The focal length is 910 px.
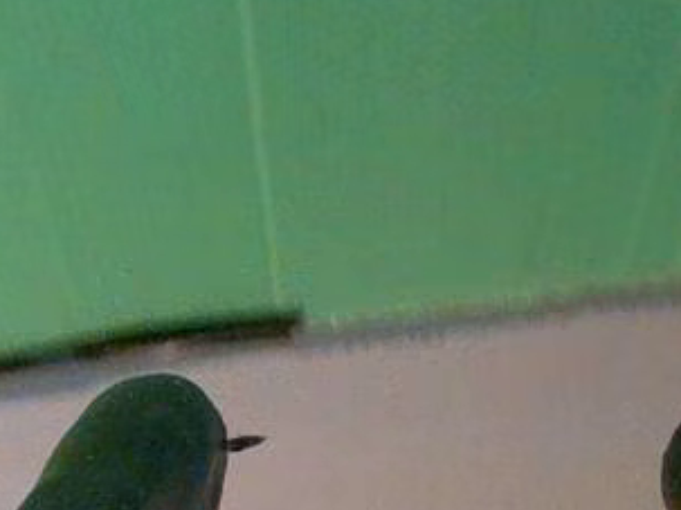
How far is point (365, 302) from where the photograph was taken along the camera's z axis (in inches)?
11.19

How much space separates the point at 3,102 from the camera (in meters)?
0.22

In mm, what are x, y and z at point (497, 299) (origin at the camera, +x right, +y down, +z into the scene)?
(51, 15, 294)

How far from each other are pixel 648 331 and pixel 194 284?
6.37 inches

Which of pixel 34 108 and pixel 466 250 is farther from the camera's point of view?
pixel 466 250

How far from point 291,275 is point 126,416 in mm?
183

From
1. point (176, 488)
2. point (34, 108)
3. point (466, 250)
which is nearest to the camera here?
point (176, 488)

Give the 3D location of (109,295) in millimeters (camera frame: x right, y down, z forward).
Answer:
(-66, 12, 263)

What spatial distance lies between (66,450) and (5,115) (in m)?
0.15

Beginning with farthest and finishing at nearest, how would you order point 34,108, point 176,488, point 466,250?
point 466,250, point 34,108, point 176,488

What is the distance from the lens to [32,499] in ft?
0.24

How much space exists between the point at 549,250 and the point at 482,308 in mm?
30

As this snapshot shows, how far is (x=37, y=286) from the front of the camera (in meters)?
0.26

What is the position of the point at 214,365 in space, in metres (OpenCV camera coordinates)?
(-0.040, 0.036, 0.293)

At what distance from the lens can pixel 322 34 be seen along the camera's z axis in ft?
0.71

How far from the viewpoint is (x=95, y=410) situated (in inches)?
3.53

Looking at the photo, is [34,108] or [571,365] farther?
[571,365]

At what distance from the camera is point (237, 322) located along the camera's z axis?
0.920 ft

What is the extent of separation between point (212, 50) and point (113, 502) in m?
0.16

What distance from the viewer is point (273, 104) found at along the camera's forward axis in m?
0.23

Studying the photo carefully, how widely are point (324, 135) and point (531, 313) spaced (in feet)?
0.35

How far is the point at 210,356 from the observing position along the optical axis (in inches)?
11.44

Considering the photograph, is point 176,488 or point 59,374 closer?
point 176,488
